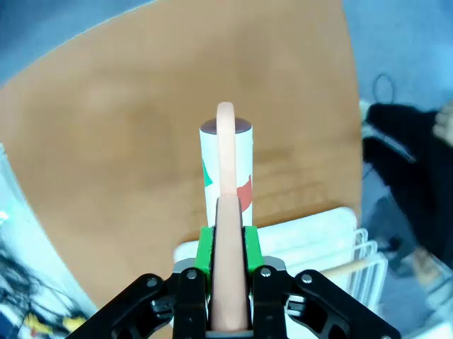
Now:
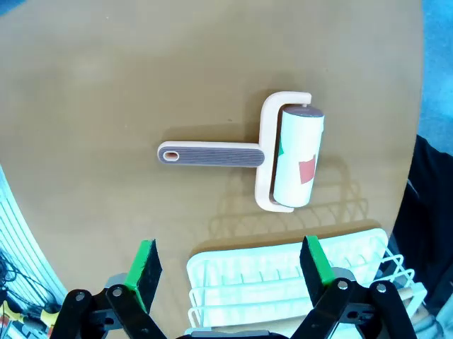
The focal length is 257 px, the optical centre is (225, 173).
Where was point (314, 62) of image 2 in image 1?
[243, 76]
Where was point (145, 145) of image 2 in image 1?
[126, 162]
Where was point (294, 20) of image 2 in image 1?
[220, 46]
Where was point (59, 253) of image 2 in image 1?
[75, 258]
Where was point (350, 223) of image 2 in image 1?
[311, 205]
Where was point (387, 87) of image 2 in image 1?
[317, 82]
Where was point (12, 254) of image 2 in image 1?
[36, 269]
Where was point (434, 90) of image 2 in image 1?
[420, 67]
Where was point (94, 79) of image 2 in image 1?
[82, 118]
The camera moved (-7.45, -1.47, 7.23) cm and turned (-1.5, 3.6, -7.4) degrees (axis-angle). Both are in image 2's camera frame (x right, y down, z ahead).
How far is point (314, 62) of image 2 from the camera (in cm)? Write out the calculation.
Same point in image 1: (243, 76)
Lens distortion: too large to triangulate
Depth ≈ 24.3 cm
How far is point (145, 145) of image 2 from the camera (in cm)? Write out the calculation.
Same point in image 1: (126, 162)
Lens distortion: too large to triangulate
Depth ≈ 27.8 cm
